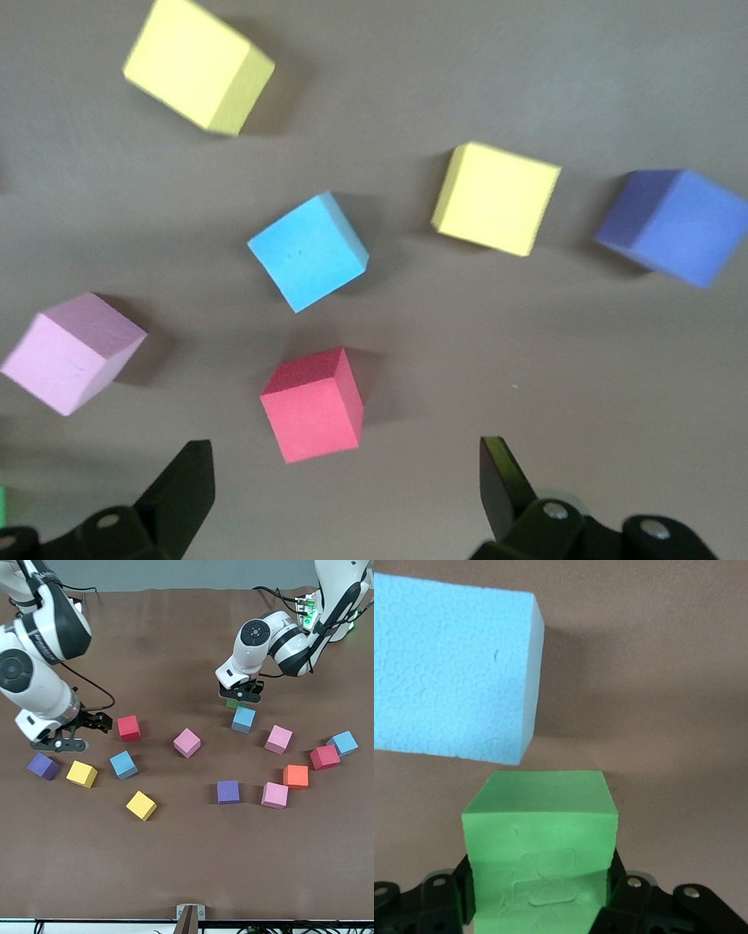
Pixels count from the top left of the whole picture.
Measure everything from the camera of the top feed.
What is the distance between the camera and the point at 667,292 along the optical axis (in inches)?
14.29

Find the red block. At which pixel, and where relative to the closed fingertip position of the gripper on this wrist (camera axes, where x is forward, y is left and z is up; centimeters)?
[310, 406], offset (17.2, 3.9, -3.3)

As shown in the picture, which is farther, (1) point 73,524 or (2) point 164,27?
(1) point 73,524

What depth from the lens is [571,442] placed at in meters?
0.40

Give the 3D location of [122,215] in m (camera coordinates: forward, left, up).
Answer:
(0.365, 0.207, 0.054)

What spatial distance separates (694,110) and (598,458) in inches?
11.69

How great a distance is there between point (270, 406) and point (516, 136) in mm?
275

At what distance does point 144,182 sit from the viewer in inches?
14.09

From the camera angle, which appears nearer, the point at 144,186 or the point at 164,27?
the point at 164,27

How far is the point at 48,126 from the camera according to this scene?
35.1cm

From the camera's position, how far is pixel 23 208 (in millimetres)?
367

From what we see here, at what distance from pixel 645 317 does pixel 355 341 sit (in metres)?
0.24

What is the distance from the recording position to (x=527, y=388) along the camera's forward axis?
38.8cm

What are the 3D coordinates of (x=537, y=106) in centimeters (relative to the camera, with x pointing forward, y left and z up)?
(33.3, -11.9, 13.0)

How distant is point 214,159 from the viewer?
13.87 inches

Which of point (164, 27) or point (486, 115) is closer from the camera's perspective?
point (164, 27)

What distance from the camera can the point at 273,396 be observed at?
0.34 m

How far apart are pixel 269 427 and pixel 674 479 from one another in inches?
14.54
